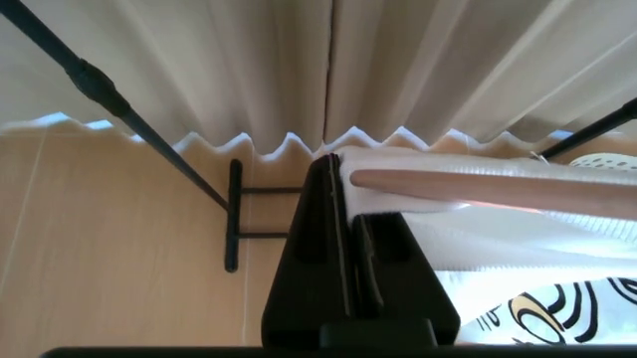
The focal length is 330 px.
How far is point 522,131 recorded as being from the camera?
1138mm

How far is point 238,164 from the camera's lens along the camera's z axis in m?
1.197

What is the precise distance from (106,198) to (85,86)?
0.963 m

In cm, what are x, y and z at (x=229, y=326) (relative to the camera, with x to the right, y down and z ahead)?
(-27.3, 47.0, 102.0)

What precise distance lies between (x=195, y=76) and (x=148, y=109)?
31.1cm

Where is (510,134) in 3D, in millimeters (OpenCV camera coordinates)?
(735, -165, 1215)

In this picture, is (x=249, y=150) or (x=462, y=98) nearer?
(x=462, y=98)

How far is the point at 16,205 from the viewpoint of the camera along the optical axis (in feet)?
3.753

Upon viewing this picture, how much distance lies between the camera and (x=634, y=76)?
2.654 feet

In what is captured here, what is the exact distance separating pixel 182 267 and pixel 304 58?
0.778 meters

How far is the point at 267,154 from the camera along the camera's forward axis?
4.061 ft

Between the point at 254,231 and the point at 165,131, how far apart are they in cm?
48.5

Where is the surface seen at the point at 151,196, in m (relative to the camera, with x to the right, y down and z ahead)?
(-0.591, 0.065, 1.165)

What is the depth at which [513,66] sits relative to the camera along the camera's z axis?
2.578 feet

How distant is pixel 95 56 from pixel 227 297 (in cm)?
79.0

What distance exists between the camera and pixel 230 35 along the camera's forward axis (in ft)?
2.380

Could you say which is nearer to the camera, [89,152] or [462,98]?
[462,98]

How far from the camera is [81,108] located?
1133mm

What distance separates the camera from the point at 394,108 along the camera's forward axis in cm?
98.4

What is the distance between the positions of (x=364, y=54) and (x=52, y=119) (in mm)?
1264
